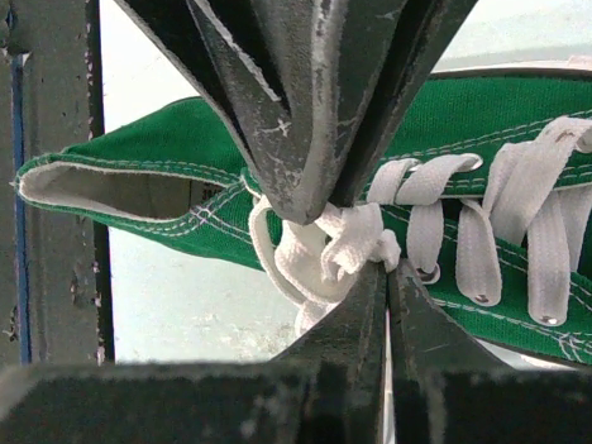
Seen from the camera, the point at [170, 197] lies at a depth of 19.8 centimetres.
From the camera's viewpoint, the farther of the point at [473, 1] and the point at [109, 51] is the point at [109, 51].
The real-world distance between the point at [257, 406] and the point at [55, 165] is approximately 18.3 centimetres.
The point at [161, 304] appears at a camera distance of 27.9 centimetres.
Relative to the camera, the point at [55, 165] sits at a depth of 19.8 centimetres.
